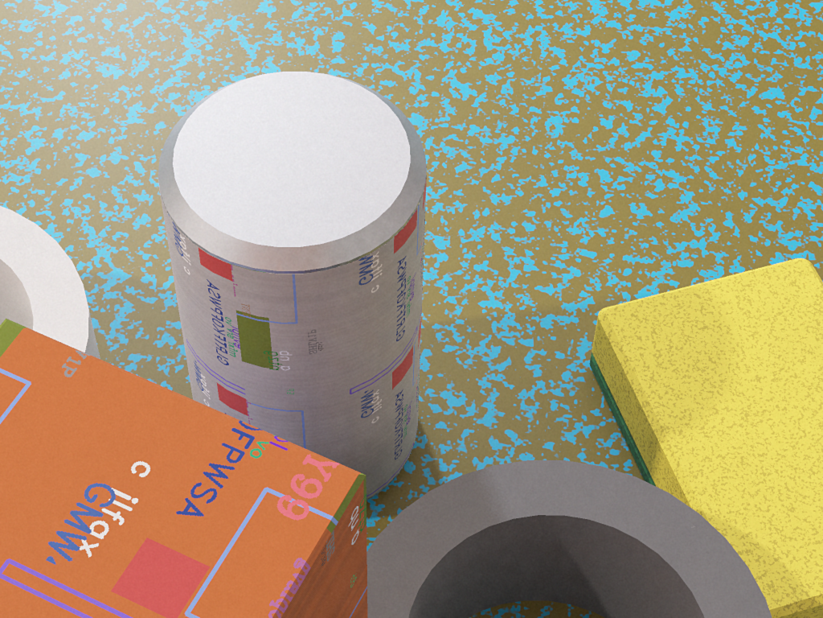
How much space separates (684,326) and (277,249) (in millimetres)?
156

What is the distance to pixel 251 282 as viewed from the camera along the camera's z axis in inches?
15.32

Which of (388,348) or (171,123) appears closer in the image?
(388,348)

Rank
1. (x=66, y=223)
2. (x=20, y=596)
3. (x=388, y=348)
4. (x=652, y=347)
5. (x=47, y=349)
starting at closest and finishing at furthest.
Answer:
(x=20, y=596) < (x=47, y=349) < (x=388, y=348) < (x=652, y=347) < (x=66, y=223)

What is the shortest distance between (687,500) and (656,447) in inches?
0.83

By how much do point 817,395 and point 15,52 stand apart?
310mm

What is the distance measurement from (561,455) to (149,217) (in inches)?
6.34

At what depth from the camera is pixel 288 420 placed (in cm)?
43.5

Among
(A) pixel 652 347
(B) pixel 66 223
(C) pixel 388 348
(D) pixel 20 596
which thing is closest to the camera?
(D) pixel 20 596

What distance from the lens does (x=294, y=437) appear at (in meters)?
0.441

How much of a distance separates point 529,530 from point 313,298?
0.296 ft

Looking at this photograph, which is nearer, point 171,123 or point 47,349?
point 47,349

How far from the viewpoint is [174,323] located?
0.521 metres

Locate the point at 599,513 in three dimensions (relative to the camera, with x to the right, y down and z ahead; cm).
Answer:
(4.9, 5.3, 42.7)

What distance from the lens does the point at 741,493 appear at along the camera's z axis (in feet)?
1.491

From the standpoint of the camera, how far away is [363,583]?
25.1cm

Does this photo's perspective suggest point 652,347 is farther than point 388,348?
Yes

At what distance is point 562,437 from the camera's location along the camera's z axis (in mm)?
498

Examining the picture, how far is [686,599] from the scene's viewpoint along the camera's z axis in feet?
1.372

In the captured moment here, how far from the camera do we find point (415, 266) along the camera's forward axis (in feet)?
1.363

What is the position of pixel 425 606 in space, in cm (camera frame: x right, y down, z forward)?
(0.4, 7.7, 42.8)

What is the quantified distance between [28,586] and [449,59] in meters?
0.405

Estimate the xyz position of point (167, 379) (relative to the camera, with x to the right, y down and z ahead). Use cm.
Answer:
(-7.6, 2.2, 50.8)
